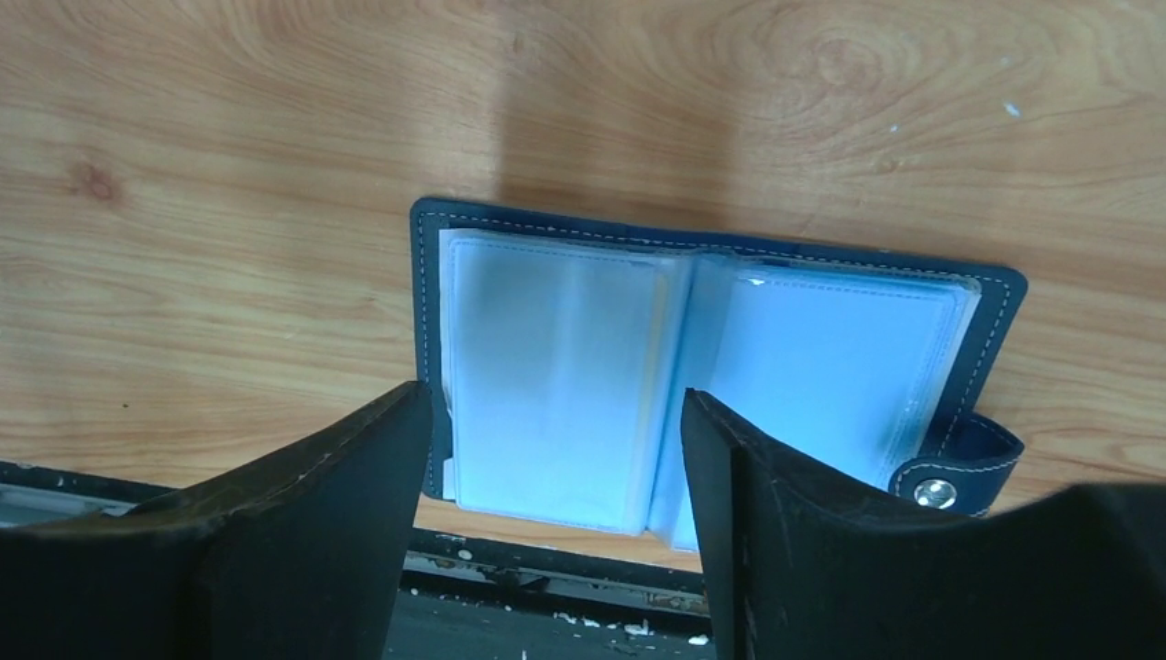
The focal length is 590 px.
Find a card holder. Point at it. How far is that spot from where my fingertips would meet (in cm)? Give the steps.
Where the fingertips would meet: pixel (553, 398), depth ≈ 14.9 cm
Card holder: pixel (585, 315), depth ≈ 15.8 cm
Forward = object depth - fingertip depth = 15.8 - 14.9 = 0.9 cm
Right of the fingertips ≈ 0.8 cm
Down from the fingertips ≈ -2.1 cm
Straight-line distance = √(forward² + right² + down²) = √(0.9² + 0.8² + (-2.1)²) = 2.4 cm
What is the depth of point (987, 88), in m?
0.13
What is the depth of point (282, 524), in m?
0.08
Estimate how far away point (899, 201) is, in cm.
14.4
